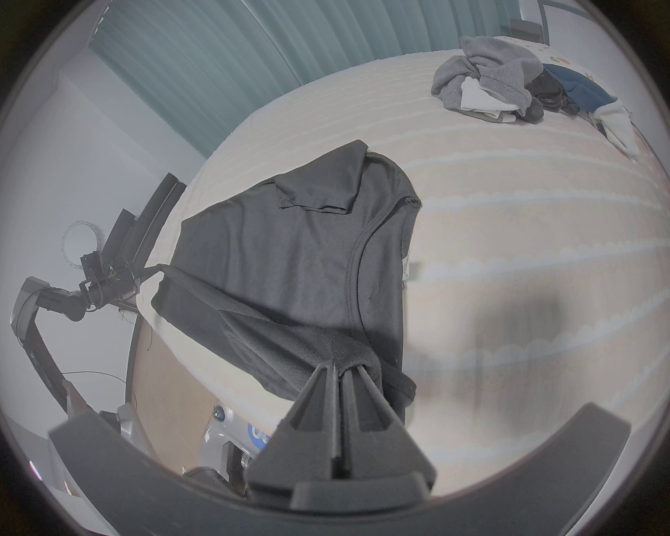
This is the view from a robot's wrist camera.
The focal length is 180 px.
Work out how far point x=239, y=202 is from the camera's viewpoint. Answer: 34.6 cm
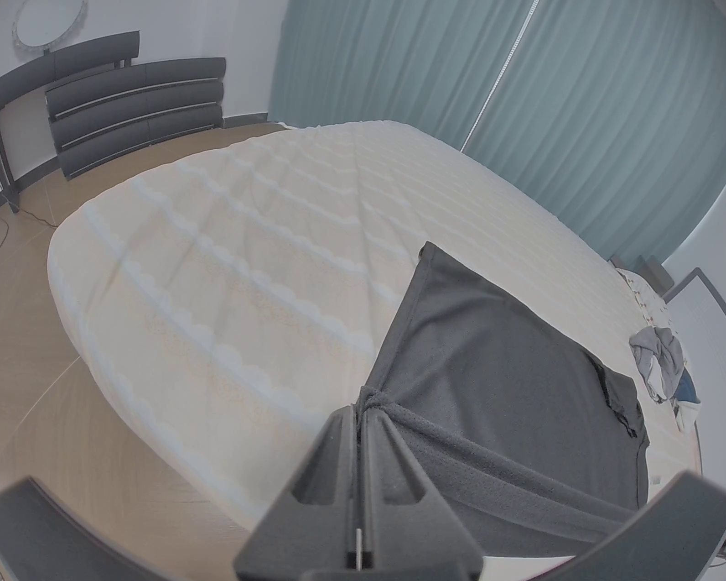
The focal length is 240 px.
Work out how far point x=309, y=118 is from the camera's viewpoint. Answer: 168.5 cm
